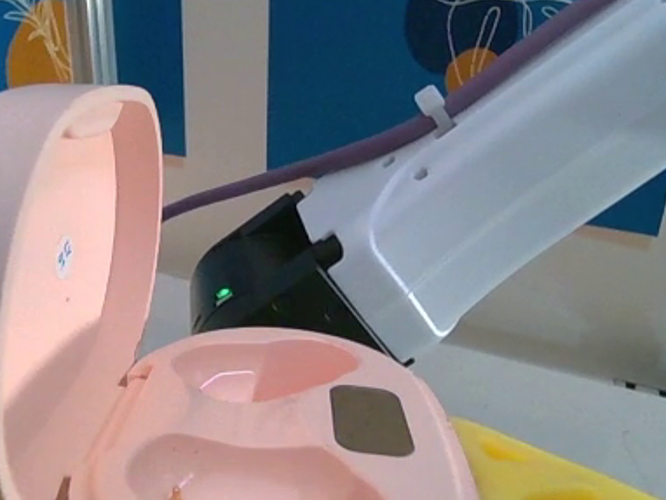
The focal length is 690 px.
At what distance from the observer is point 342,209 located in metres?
0.232

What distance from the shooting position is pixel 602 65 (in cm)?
21.0

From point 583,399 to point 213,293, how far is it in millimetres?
506

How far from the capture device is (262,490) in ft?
0.233

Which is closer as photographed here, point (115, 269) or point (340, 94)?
point (115, 269)

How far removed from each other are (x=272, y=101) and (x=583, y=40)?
58.0 cm

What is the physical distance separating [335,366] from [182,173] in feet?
2.602

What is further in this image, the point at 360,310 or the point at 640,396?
the point at 640,396

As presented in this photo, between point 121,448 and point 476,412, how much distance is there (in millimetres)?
594

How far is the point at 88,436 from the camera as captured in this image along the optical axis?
0.078m

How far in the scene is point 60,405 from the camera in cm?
8.0

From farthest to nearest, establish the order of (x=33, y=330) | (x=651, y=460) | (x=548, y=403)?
(x=548, y=403) > (x=651, y=460) > (x=33, y=330)

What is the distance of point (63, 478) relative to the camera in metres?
0.069

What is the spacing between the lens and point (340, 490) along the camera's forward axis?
7.0 cm

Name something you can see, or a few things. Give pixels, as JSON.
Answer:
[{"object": "lid", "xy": [23, 297]}]

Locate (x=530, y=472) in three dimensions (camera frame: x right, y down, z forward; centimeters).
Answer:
(2.1, 2.4, 7.8)

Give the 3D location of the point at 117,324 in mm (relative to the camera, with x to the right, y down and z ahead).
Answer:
(-31, 11, 97)

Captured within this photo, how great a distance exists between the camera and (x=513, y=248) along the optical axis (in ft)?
0.747
